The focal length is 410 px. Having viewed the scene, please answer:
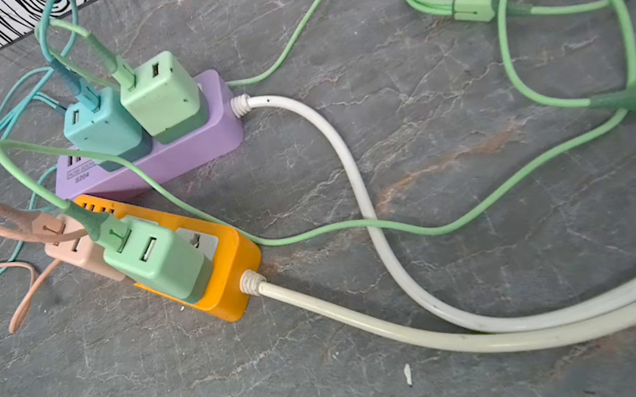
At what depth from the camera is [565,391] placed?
0.630ft

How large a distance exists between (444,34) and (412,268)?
0.467ft

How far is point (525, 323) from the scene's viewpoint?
0.660ft

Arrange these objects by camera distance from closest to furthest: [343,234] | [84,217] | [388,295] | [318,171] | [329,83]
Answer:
[84,217], [388,295], [343,234], [318,171], [329,83]

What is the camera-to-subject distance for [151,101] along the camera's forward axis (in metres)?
0.24

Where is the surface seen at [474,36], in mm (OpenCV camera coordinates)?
(89, -89, 275)

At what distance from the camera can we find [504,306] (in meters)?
0.21

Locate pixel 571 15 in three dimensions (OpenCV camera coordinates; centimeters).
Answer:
(13.2, -9.1, 26.0)

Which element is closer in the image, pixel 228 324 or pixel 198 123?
pixel 228 324

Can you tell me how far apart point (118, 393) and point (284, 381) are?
12.0cm

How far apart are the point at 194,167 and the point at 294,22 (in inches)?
5.17

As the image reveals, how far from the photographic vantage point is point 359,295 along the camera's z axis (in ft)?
0.76

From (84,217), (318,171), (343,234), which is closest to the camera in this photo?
(84,217)

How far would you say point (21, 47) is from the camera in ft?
1.54

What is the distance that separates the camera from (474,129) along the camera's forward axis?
0.25 metres

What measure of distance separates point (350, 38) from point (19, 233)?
24.0cm

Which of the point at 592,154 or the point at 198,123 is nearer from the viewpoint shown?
the point at 592,154

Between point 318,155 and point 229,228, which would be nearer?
point 229,228

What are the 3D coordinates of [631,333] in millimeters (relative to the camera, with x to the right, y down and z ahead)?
(126, 54, 195)

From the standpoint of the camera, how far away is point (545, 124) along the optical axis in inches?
9.48

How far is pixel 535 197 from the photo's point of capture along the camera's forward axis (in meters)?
0.23

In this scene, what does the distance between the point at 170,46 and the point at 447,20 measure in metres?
0.23

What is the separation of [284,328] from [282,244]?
0.05 m
